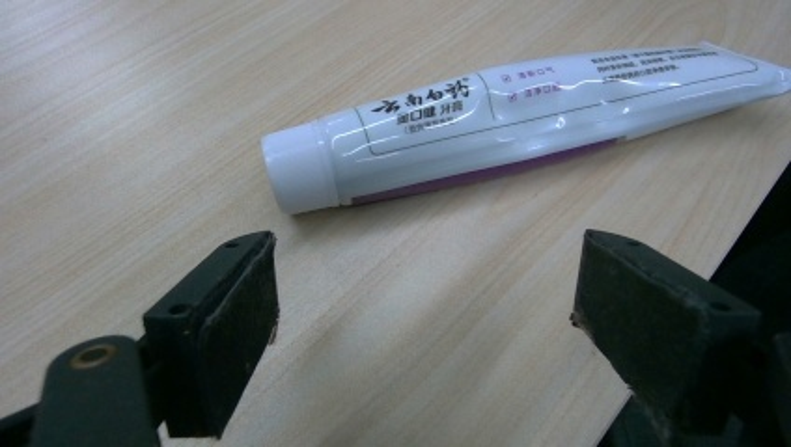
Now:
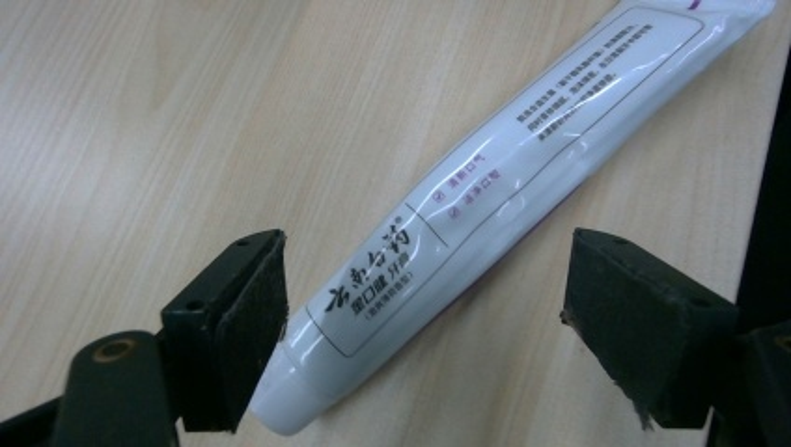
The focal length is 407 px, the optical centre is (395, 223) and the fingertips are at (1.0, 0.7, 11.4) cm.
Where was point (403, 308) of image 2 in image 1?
[439, 143]
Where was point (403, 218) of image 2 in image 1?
[470, 81]
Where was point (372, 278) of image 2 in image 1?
[424, 105]
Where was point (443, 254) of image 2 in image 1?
[488, 122]
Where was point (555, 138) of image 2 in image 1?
[614, 87]
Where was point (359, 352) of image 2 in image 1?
[386, 155]
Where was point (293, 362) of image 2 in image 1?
[325, 138]
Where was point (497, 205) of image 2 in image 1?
[546, 113]
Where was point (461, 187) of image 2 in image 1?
[527, 82]
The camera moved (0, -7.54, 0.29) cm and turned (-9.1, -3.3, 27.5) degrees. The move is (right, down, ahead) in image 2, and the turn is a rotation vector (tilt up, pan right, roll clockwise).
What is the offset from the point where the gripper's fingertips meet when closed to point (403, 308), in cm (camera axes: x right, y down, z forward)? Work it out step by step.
Match in image 1: (439, 143)
Lens distortion: small
With the camera's turn undone = (439, 143) rotated by (9.1, 3.3, -27.5) degrees = (405, 57)
Disparity in y = 57 - 308 = -251 px
Pixels from centre = 57 - 223 = -166 px
Depth = (focal length * move down - pixels from centre * move ahead) / disparity = (407 * (-7.54) - (-166) * 0.29) / (-251) = (-3068.78 - (-48.14)) / (-251) = -3020.64 / (-251) = 12.0 cm
Right of the camera = (x - centre x) * depth / focal length = (403 - 395) * 12.0 / 407 = 0.2 cm
Down from the camera = (y - centre y) * depth / focal length = (308 - 223) * 12.0 / 407 = 2.5 cm
From the fingertips = (right, down, depth) - fingertips = (0.2, 2.5, 12.0) - (1.0, 0.7, 11.4) = (-0.8, 1.8, 0.6) cm
Between the fingers? no
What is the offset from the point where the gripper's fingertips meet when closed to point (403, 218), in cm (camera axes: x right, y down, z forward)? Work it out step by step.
Match in image 1: (470, 81)
Lens distortion: small
With the camera's turn undone = (470, 81) rotated by (9.1, 3.3, -27.5) degrees = (403, -22)
Disparity in y = -22 - 218 = -240 px
Pixels from centre = -22 - 223 = -245 px
Depth = (focal length * move down - pixels from centre * move ahead) / disparity = (407 * (-7.54) - (-245) * 0.29) / (-240) = (-3068.78 - (-71.05)) / (-240) = -2997.73 / (-240) = 12.5 cm
Right of the camera = (x - centre x) * depth / focal length = (403 - 395) * 12.5 / 407 = 0.2 cm
Down from the camera = (y - centre y) * depth / focal length = (218 - 223) * 12.5 / 407 = -0.2 cm
From the fingertips = (right, down, depth) - fingertips = (0.2, -0.2, 12.5) - (1.0, 0.7, 11.4) = (-0.8, -0.9, 1.1) cm
Between the fingers? maybe
